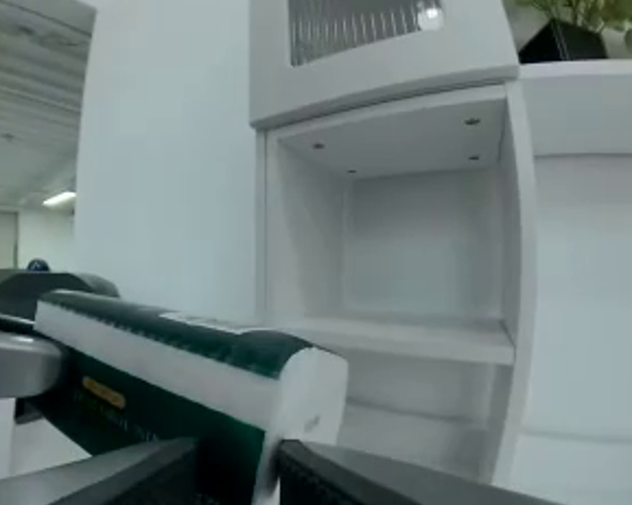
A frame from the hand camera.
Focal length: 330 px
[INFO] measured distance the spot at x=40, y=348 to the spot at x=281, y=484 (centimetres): 12.0
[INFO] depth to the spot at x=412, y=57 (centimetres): 31.4
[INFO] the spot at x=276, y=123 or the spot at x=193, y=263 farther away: spot at x=193, y=263
